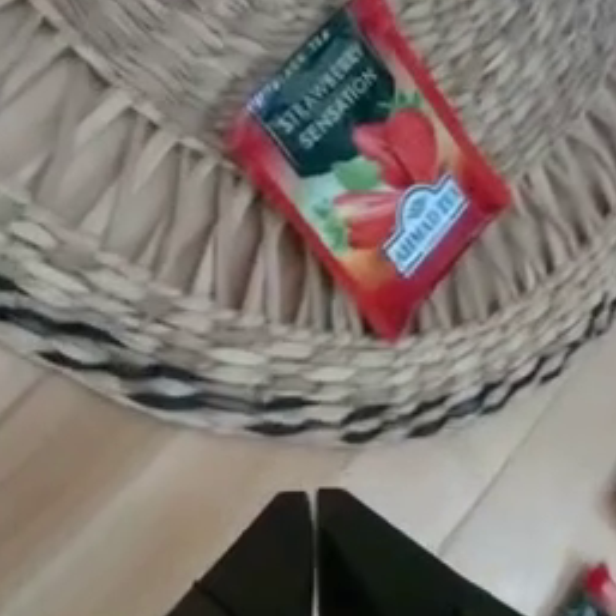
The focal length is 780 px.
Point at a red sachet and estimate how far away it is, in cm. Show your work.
Pixel: (355, 154)
Opposite edges: (293, 55), (457, 258)
Size in the image = √((457 − 293)² + (258 − 55)²) = 261 px
True size ≈ 7.3 cm
Distance from the camera = focal length × true size ÷ size in the image = 780 × 7.3 ÷ 261 = 21.8 cm
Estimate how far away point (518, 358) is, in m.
0.249
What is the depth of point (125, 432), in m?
0.190
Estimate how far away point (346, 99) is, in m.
0.207
